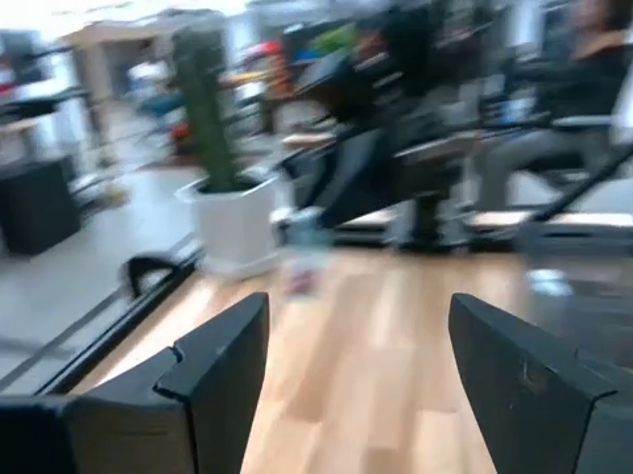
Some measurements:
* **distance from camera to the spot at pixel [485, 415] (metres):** 0.086
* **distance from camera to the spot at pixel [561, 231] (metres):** 0.584
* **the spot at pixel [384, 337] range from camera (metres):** 0.509
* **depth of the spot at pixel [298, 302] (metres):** 0.600
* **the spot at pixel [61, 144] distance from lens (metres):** 4.019
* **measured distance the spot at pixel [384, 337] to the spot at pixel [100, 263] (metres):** 2.768
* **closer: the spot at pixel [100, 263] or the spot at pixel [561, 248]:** spot at pixel [561, 248]
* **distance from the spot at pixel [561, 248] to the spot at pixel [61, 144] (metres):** 4.466
